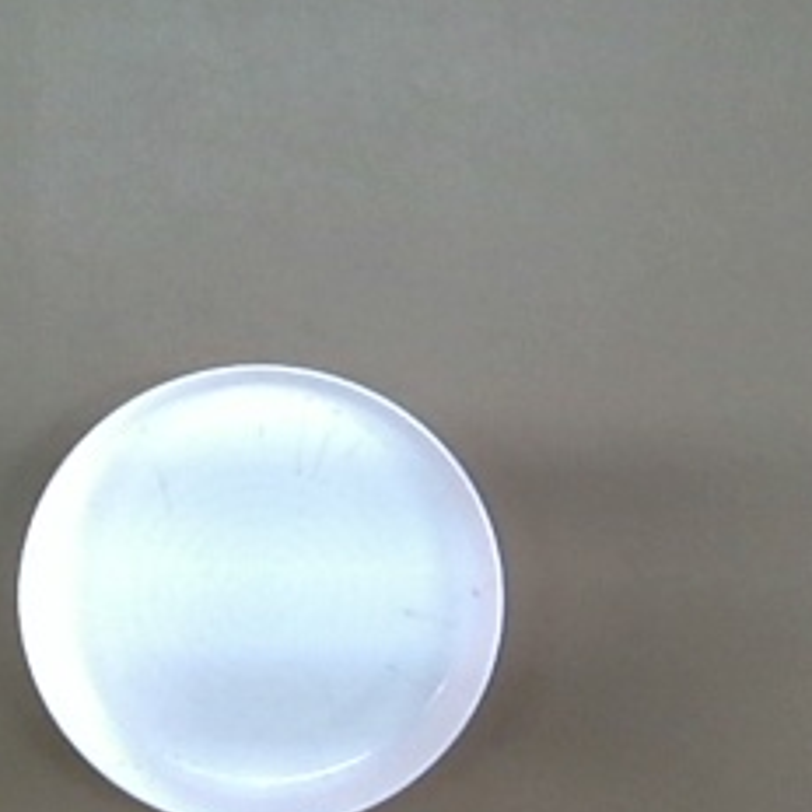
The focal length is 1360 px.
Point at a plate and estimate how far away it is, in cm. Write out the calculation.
Location: (264, 558)
Edges: (93, 431), (430, 767)
Size in pixels = sqrt((430 - 93)^2 + (767 - 431)^2) = 476 px
Actual size ≈ 18.5 cm
Distance = focal length * actual size / size in pixels = 1360 * 18.5 / 476 = 52.9 cm
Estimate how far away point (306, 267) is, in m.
0.51
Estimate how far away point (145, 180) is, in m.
0.50
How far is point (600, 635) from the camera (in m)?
0.55
